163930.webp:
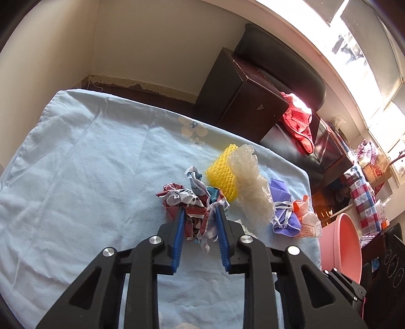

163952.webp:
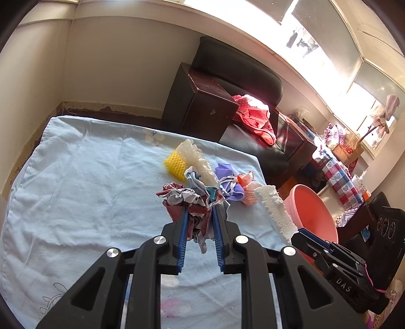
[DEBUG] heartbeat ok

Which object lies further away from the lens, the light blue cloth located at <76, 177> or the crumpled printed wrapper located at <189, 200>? The light blue cloth.
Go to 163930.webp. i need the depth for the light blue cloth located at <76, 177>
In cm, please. 13.1 cm.
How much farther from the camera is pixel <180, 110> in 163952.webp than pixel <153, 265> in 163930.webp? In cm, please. 57.8 cm.
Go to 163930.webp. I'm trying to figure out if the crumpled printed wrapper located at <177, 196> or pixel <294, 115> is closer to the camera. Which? The crumpled printed wrapper located at <177, 196>.
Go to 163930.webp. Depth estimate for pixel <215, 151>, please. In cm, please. 23.5 cm.
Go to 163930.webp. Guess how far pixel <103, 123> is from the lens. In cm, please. 18.1 cm.
